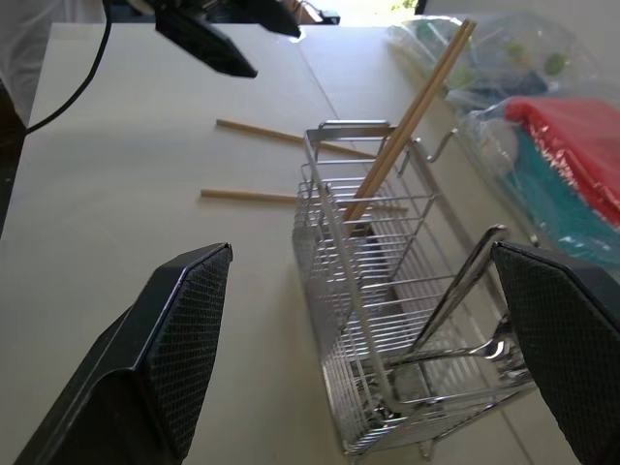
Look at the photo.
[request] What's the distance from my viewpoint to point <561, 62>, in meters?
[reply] 0.606 m
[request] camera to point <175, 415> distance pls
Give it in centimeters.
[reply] 6.5 cm
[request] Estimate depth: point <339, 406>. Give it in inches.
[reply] 11.7 in
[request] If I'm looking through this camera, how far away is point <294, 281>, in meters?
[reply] 0.369 m
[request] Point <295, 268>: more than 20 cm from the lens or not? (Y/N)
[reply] Y
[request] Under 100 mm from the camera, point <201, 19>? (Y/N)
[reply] N
